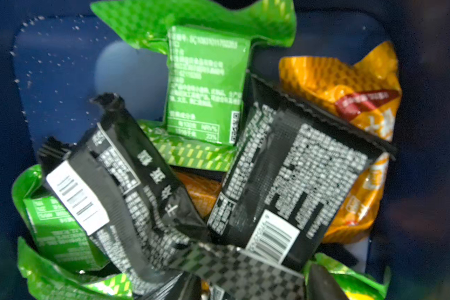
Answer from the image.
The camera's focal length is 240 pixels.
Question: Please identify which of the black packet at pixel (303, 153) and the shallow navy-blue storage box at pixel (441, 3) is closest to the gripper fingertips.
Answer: the black packet

